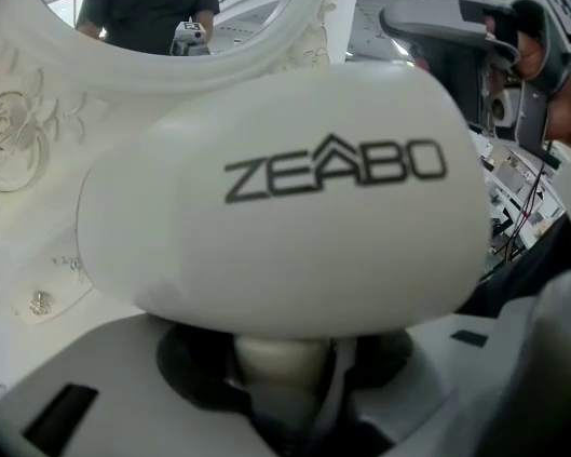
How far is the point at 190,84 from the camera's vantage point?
0.492 feet

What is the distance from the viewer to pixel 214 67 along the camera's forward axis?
15.3 cm

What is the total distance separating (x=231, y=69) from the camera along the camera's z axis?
170 millimetres

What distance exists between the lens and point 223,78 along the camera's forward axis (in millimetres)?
174
